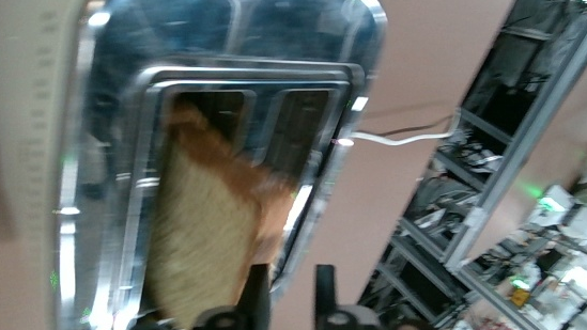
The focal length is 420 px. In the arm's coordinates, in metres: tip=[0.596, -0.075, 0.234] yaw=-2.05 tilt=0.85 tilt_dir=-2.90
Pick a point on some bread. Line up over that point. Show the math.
Bread: at (205, 237)
Where the gripper would land: (269, 257)
Error right in the picture ≈ -0.018 m
Error up in the picture ≈ 0.005 m
Picture right, in the arm's axes = (cos(yaw), sin(yaw)) = (cos(-2.05), sin(-2.05)) = (-0.461, -0.887)
Picture up, in the arm's axes = (-sin(yaw), cos(yaw)) = (0.887, -0.461)
Move = error right × picture right + error up × picture up = -0.018 × (-0.461, -0.887) + 0.005 × (0.887, -0.461) = (0.013, 0.014) m
New position = tip + move = (0.596, -0.075) + (0.013, 0.014) = (0.609, -0.061) m
Length of the move = √(0.013² + 0.014²) = 0.019 m
Already lined up (within 0.02 m)? 0.019 < 0.02, so yes
